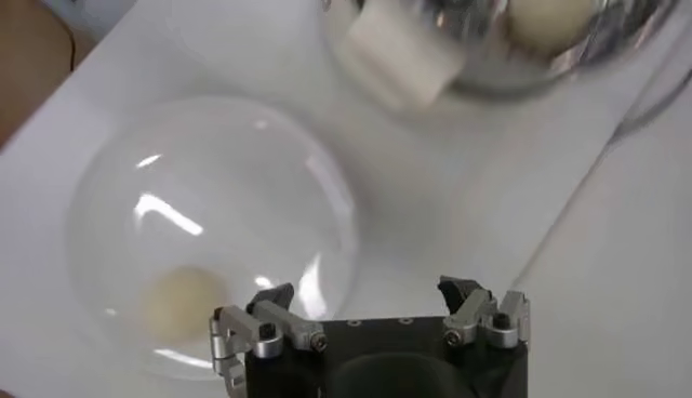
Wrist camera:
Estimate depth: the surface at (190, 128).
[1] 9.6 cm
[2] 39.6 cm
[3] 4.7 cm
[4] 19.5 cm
[2] 39.6 cm
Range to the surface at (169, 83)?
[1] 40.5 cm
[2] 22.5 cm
[1] 40.5 cm
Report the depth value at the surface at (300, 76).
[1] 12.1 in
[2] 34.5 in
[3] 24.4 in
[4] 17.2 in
[4] 17.2 in
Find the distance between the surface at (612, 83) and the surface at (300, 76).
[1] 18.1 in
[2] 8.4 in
[1] 18.1 in
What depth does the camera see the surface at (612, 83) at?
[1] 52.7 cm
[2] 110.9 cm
[1] 52.7 cm
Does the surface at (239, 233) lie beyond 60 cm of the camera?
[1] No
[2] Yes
[1] No
